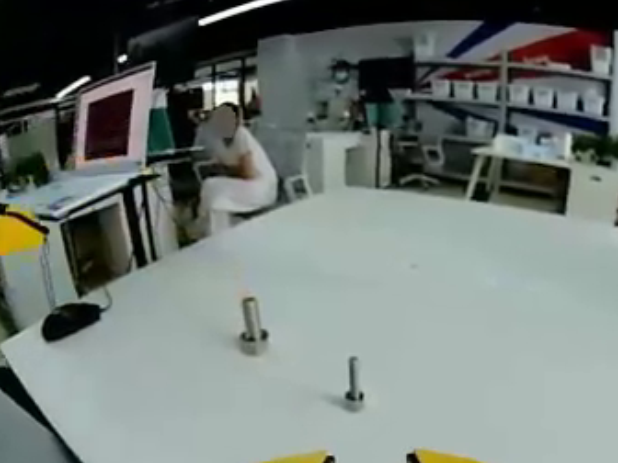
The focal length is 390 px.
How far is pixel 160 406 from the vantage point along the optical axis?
1.206ft

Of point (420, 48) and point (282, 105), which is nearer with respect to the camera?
point (420, 48)

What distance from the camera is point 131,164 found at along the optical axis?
0.813 meters

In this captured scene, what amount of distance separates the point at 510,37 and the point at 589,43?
1.159 metres

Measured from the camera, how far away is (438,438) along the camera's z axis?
0.306 meters

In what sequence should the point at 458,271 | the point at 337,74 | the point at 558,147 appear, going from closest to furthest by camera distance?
the point at 458,271 → the point at 558,147 → the point at 337,74

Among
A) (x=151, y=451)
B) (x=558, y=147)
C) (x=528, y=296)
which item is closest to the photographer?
(x=151, y=451)

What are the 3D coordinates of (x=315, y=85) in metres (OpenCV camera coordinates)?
(0.058, -2.414, 6.131)

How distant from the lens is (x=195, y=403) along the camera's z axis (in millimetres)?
373

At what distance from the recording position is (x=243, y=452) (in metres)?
0.307

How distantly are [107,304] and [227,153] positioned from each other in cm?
209.9

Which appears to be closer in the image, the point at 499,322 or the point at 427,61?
the point at 499,322

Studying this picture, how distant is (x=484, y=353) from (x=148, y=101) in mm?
804

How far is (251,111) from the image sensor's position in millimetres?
6590

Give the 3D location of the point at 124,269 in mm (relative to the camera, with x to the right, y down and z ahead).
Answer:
(-1168, 203, 2258)

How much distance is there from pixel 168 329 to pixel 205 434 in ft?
0.721

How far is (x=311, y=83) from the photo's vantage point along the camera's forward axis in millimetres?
6189

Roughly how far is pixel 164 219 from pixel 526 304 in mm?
2279

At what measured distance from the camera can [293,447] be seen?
31.2 cm

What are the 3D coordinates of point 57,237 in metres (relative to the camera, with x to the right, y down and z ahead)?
(-1.372, -0.011, 1.810)

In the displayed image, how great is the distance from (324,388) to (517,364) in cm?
23.0

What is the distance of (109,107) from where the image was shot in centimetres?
85.0

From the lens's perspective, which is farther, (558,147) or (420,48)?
(420,48)
